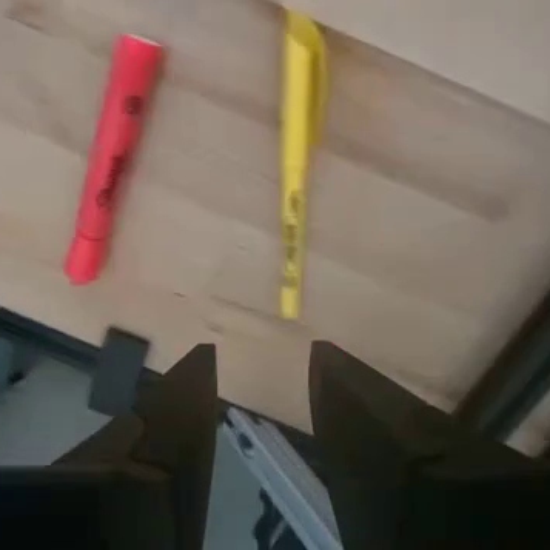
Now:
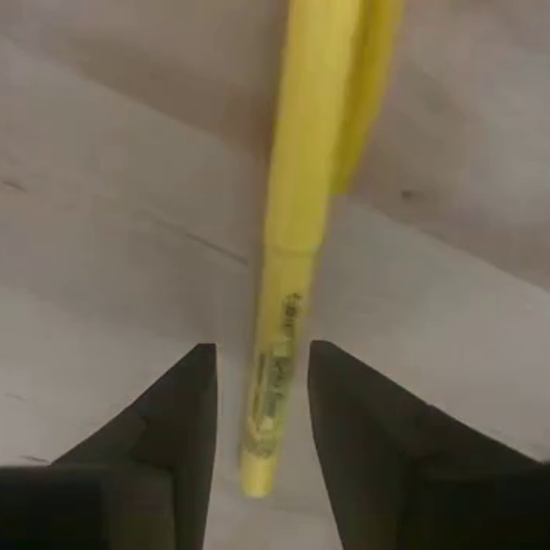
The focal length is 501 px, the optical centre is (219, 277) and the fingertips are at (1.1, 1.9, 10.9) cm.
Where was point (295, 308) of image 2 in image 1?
[296, 199]
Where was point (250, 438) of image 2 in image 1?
[282, 275]
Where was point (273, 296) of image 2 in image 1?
[285, 193]
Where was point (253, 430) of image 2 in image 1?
[283, 270]
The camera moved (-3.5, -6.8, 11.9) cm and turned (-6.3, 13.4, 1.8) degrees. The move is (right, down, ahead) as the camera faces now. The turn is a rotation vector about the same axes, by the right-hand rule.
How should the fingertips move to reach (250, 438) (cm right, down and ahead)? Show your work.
Same point in image 1: (282, 275)
Lens distortion: small
Without the rotation = (282, 275) rotated by (6.3, -13.4, -1.8) degrees = (163, 219)
Shift in y = 219 - 438 = -219 px
Pixels from centre = 219 - 277 = -58 px
Depth = (focal length · move down - pixels from centre · move ahead) / shift = (501 · (-6.8) - (-58) · 11.9) / (-219) = (-3406.8 - (-690.2)) / (-219) = -2716.6 / (-219) = 12.4 cm
Right of the camera = (x - centre x) · depth / focal length = (250 - 219) · 12.4 / 501 = 0.8 cm
Down from the camera = (y - centre y) · depth / focal length = (438 - 277) · 12.4 / 501 = 4.0 cm
From the fingertips = (right, down, depth) - fingertips = (0.8, 4.0, 12.4) - (1.1, 1.9, 10.9) = (-0.3, 2.1, 1.5) cm
Between the fingers? no
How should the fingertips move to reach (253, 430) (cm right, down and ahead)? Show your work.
Same point in image 1: (283, 270)
Lens distortion: small
Without the rotation = (283, 270) rotated by (6.3, -13.4, -1.8) degrees = (164, 214)
Shift in y = 214 - 430 = -216 px
Pixels from centre = 214 - 277 = -63 px
Depth = (focal length · move down - pixels from centre · move ahead) / shift = (501 · (-6.8) - (-63) · 11.9) / (-216) = (-3406.8 - (-749.7)) / (-216) = -2657.1 / (-216) = 12.3 cm
Right of the camera = (x - centre x) · depth / focal length = (253 - 219) · 12.3 / 501 = 0.8 cm
Down from the camera = (y - centre y) · depth / focal length = (430 - 277) · 12.3 / 501 = 3.8 cm
From the fingertips = (right, down, depth) - fingertips = (0.8, 3.8, 12.3) - (1.1, 1.9, 10.9) = (-0.3, 1.9, 1.4) cm
Between the fingers? no
